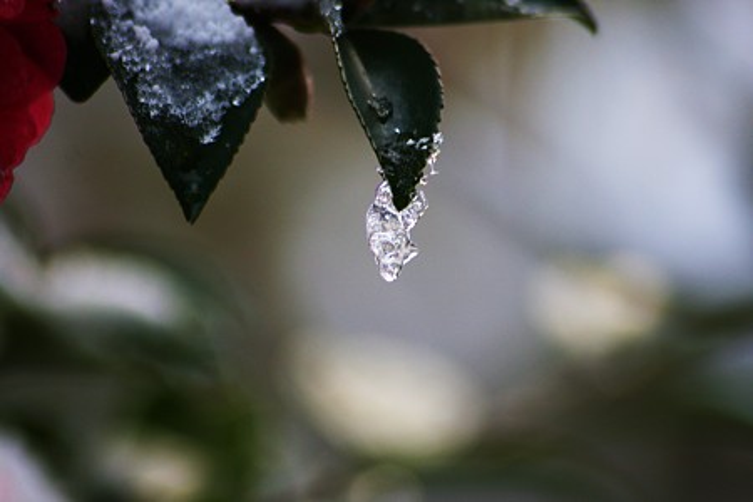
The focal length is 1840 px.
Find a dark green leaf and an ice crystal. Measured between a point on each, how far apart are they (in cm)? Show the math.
Dark green leaf: pixel (394, 102), depth ≈ 46.8 cm
Ice crystal: pixel (392, 231), depth ≈ 49.7 cm
Gap across the image ≈ 3.3 cm
Depth gap = 49.7 − 46.8 = 2.9 cm
Total distance = √(gap across the image² + depth gap²) = √(3.3² + 2.9²) = 4.4 cm
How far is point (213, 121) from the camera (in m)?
0.47
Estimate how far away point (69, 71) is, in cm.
49.5
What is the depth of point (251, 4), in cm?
49.7
